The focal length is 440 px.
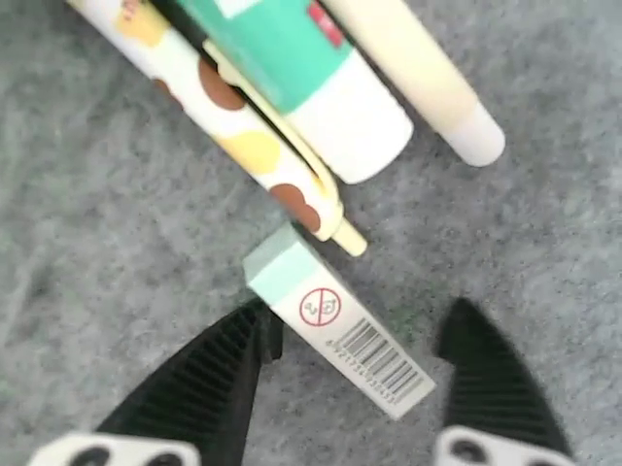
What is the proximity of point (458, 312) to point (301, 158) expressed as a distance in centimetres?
5.7

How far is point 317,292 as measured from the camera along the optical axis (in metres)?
0.103

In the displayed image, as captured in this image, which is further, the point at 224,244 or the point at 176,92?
the point at 224,244

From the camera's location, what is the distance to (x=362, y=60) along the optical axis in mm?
89

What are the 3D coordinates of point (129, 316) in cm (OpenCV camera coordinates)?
(-4.8, 2.1, 11.1)

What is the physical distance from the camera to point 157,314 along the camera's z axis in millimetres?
112

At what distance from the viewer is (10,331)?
0.105 meters

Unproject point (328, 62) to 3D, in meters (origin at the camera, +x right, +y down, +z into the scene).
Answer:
(0.001, -0.033, 0.085)

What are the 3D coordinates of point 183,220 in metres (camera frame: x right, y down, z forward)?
(-0.033, -0.003, 0.106)

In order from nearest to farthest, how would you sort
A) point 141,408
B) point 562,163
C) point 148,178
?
1. point 141,408
2. point 148,178
3. point 562,163

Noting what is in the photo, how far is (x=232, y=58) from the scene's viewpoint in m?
0.086

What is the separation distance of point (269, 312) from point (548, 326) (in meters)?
0.094

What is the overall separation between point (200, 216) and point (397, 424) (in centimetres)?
9.3

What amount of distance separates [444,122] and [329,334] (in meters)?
0.059

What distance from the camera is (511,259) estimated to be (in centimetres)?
13.2

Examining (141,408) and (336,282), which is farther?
(336,282)

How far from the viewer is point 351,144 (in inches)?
3.62

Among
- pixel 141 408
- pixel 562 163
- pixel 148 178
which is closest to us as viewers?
pixel 141 408

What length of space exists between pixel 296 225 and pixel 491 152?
0.053 metres

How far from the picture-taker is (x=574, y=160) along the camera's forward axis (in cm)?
12.6

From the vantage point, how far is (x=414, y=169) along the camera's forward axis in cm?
11.6

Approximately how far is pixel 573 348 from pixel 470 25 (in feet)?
0.363

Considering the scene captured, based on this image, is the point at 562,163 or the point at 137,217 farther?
the point at 562,163
